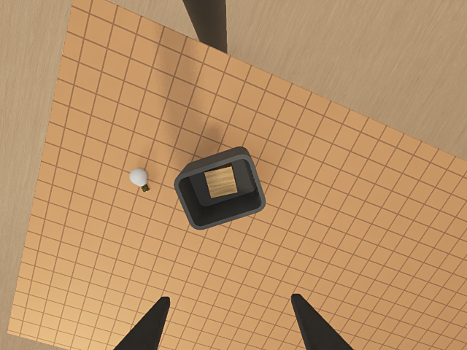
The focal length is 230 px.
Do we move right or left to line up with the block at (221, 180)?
left
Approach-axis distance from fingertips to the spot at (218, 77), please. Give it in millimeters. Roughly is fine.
346 mm
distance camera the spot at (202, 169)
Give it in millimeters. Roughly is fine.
366 mm
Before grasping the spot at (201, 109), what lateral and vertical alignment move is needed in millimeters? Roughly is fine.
50 mm to the left and 92 mm up
